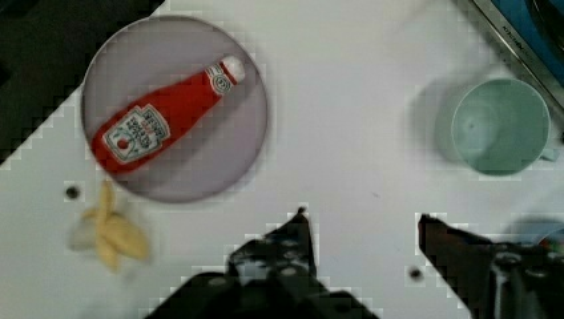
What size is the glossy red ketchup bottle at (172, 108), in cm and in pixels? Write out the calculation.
True span ≈ 21.4 cm
Endpoints: (98, 161), (240, 62)
Span in pixels = √((240 − 98)² + (161 − 62)²) = 173 px
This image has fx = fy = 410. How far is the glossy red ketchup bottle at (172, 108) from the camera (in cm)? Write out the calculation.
Distance = focal length × true span / span in pixels = 410 × 21.4 / 173 = 50.7 cm
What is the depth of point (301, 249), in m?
0.12
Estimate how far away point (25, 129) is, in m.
1.23
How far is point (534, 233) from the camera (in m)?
0.55
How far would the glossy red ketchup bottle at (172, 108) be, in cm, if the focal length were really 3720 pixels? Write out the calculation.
Distance = focal length × true span / span in pixels = 3720 × 21.4 / 173 = 460.2 cm
